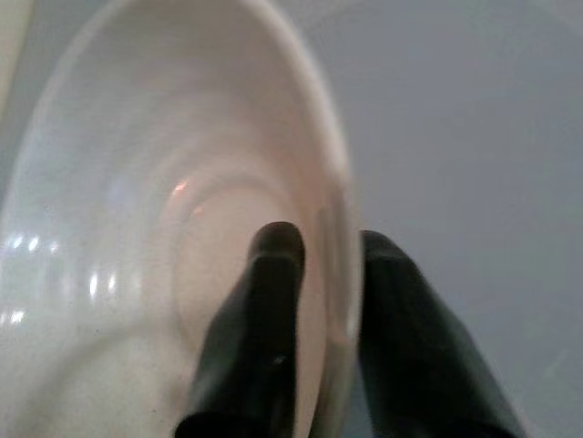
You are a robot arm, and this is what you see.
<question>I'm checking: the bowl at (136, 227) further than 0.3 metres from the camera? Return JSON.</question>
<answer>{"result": false}</answer>
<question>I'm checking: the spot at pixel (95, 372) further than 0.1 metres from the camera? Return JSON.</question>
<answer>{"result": true}</answer>
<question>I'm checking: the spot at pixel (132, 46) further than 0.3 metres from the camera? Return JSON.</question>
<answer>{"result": false}</answer>
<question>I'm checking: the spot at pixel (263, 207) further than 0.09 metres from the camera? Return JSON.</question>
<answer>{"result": true}</answer>
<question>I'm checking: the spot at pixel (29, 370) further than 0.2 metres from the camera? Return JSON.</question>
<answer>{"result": false}</answer>
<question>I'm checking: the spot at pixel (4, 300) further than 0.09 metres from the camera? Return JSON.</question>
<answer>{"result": true}</answer>
